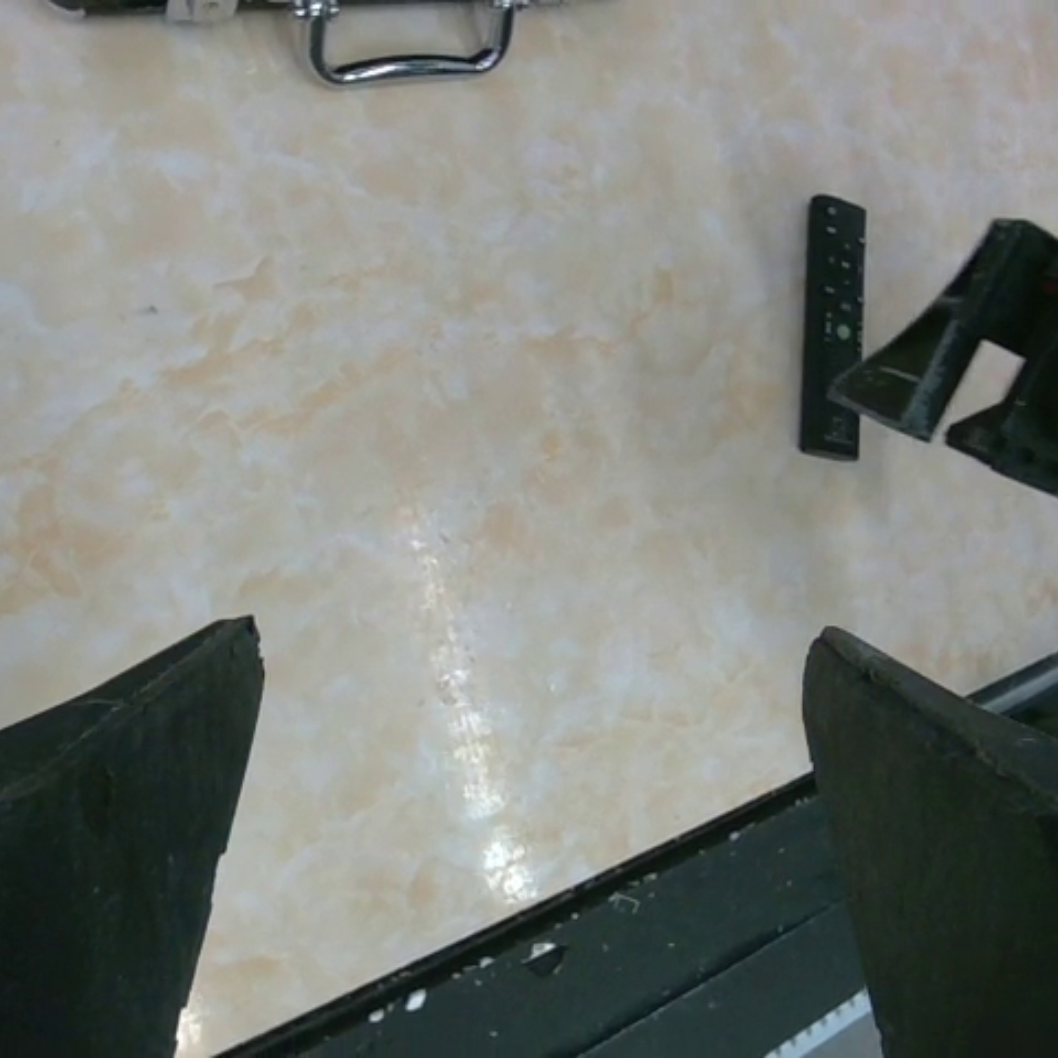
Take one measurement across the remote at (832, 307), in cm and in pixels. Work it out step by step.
Physical span ≈ 15.2 cm
Edge pixels: (828, 457), (836, 199)
Span in the image = sqrt((836 - 828)^2 + (457 - 199)^2) = 258 px
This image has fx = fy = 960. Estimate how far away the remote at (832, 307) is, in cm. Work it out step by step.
Depth = focal length * physical span / span in the image = 960 * 15.2 / 258 = 56.6 cm
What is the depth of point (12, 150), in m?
0.368
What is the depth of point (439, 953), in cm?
42.4
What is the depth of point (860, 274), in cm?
55.5
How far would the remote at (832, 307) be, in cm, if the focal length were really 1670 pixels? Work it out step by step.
Depth = focal length * physical span / span in the image = 1670 * 15.2 / 258 = 98.4 cm
